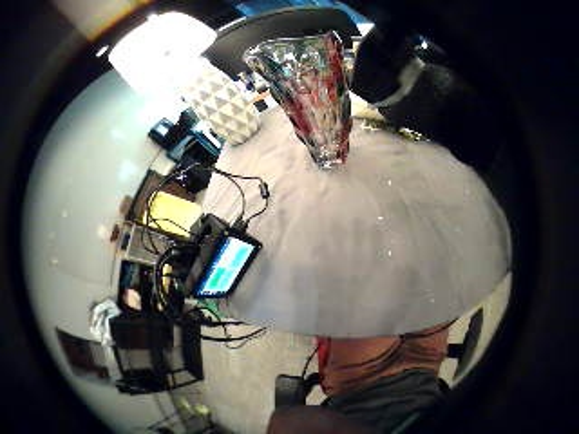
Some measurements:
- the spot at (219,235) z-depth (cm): 20.5
